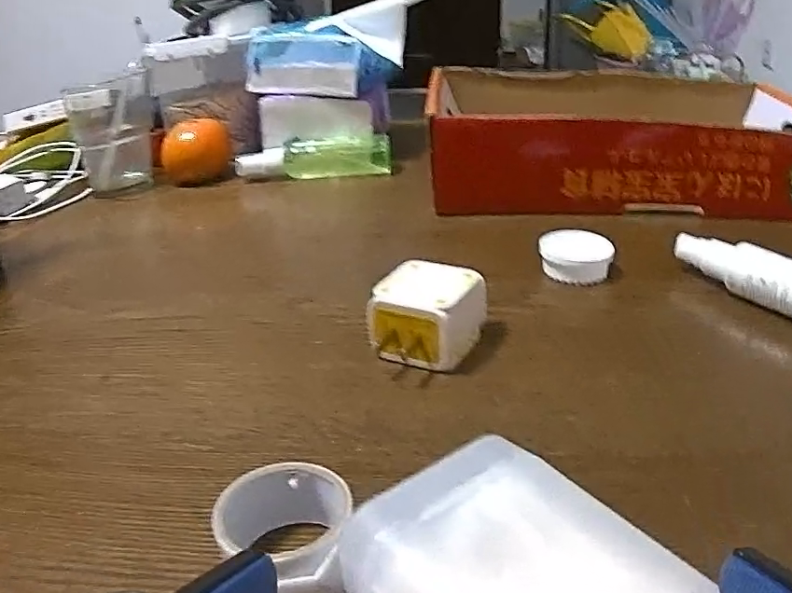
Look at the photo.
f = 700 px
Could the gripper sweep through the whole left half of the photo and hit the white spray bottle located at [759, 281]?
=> no
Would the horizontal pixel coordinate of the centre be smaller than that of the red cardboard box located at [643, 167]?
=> yes
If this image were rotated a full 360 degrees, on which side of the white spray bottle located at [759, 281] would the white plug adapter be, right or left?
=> left
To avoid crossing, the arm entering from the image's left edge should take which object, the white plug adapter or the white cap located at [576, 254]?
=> the white plug adapter
